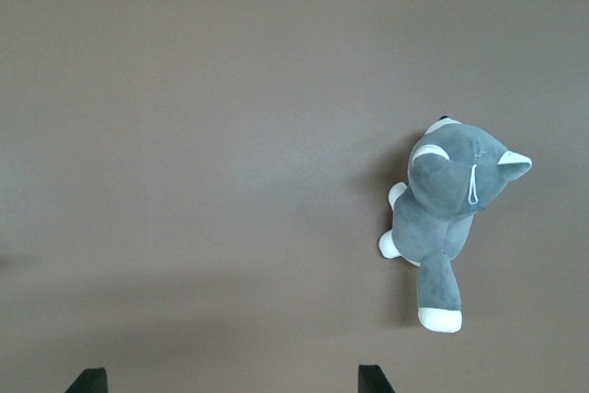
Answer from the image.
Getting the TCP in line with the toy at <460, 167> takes 243mm right and 80mm up.
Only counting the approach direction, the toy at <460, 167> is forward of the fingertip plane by 332mm.
